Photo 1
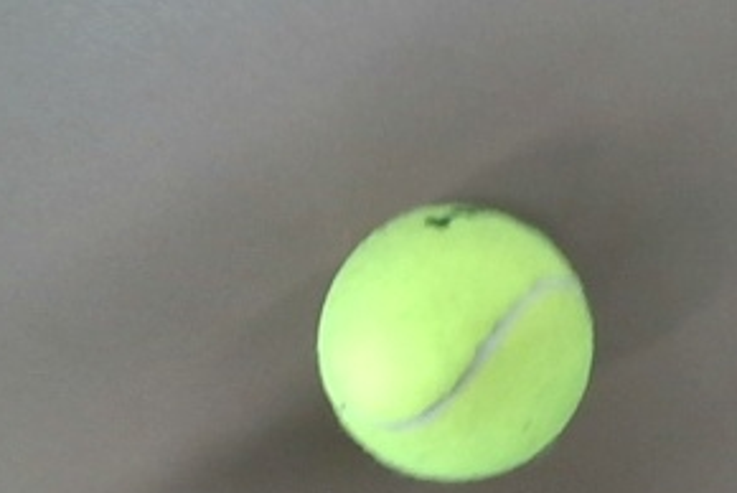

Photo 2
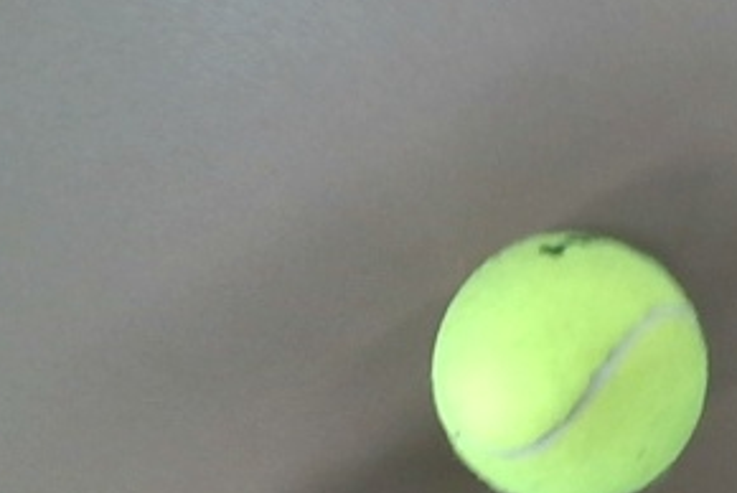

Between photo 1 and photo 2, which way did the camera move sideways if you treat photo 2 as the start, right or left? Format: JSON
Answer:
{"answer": "right"}
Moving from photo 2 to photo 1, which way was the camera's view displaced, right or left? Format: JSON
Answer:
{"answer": "right"}
